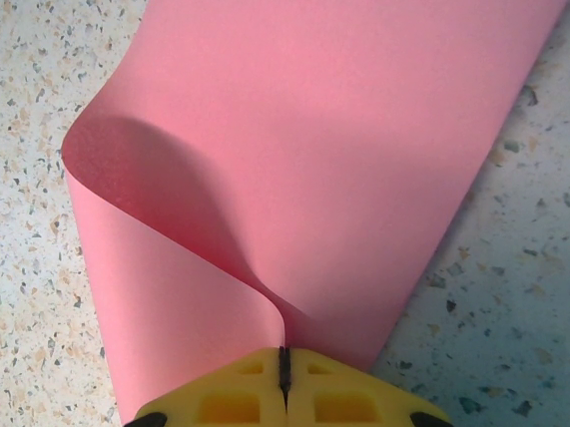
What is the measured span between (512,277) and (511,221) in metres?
0.011

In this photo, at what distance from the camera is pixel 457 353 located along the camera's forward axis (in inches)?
3.24

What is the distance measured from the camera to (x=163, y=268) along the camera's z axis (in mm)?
103

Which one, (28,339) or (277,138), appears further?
(28,339)

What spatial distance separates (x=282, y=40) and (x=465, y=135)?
0.158 ft

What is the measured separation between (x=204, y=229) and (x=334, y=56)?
53mm

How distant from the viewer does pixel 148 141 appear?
108mm

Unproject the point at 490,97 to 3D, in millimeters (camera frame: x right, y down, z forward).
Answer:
(42, -24, 80)

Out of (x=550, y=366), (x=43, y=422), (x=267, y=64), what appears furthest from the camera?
(x=43, y=422)

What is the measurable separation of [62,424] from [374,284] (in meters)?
0.108

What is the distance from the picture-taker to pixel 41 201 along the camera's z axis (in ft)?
0.409

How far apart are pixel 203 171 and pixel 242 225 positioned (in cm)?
1.8

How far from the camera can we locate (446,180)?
0.271ft

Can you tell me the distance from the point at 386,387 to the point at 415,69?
0.065 meters

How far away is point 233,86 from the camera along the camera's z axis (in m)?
0.100

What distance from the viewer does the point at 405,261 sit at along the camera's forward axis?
0.085 meters

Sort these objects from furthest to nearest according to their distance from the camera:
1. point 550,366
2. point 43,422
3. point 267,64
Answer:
point 43,422
point 267,64
point 550,366

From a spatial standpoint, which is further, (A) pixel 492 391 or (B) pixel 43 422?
(B) pixel 43 422

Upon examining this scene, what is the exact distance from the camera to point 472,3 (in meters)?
0.081

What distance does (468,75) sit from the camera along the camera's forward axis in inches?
3.18

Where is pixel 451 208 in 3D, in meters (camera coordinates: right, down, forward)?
(0.035, -0.001, 0.082)

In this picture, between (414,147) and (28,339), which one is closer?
(414,147)

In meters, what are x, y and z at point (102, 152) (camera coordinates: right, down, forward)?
(-0.053, -0.018, 0.113)
